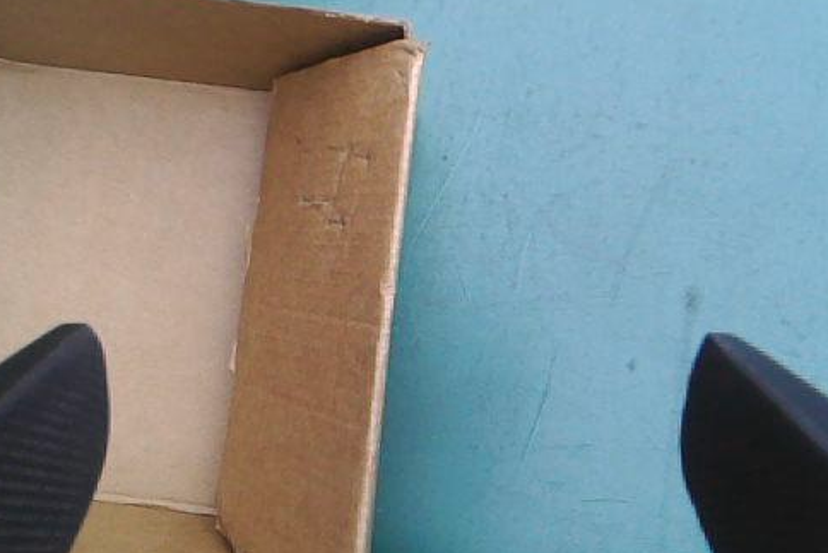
[request] Check whether the box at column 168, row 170 sits less than 6.8 inches away from the jaw tips. Reply YES or NO.
[reply] NO
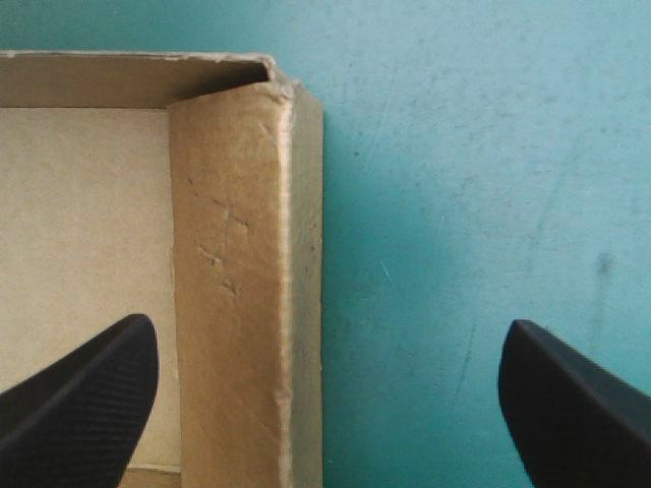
[request] Check whether the box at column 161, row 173 sits less than 4 inches away from the jaw tips. Reply YES or NO.
[reply] NO
